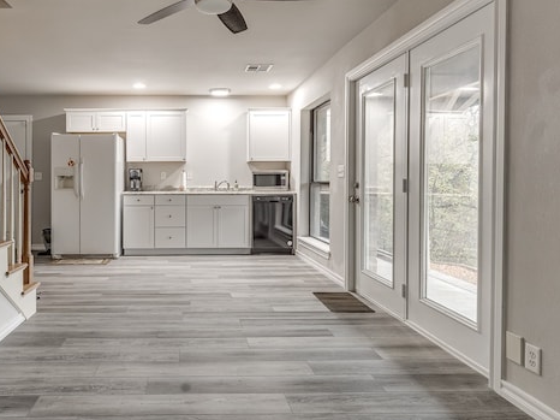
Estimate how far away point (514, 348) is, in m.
2.02
